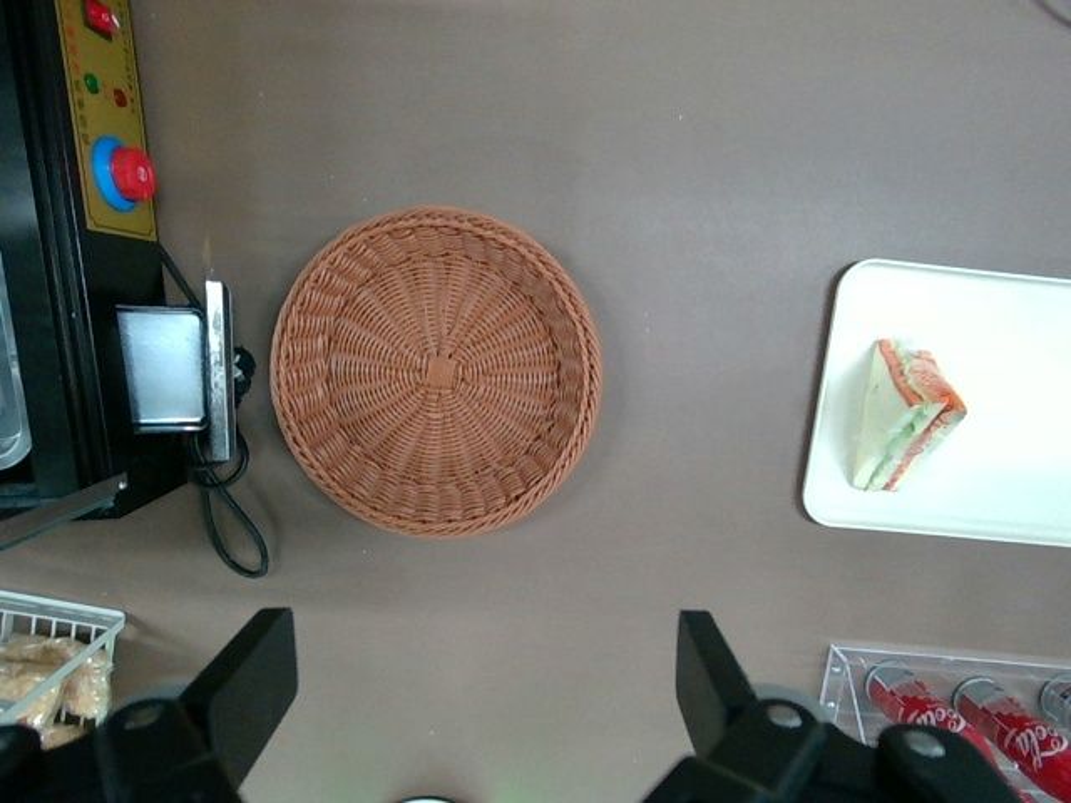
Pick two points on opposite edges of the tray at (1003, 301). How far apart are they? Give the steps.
Real size: about 26.8 cm
Edge pixels: (934, 534), (958, 267)
Size in pixels = sqrt((958 - 934)^2 + (534 - 267)^2) = 268 px
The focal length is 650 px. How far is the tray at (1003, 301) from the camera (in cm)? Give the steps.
Distance from the camera = focal length * real size / size in pixels = 650 * 26.8 / 268 = 65.0 cm
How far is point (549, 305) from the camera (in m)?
0.586
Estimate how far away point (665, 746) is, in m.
0.701
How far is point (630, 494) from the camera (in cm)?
65.3
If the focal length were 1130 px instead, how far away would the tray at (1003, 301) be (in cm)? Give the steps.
Distance from the camera = focal length * real size / size in pixels = 1130 * 26.8 / 268 = 113.0 cm
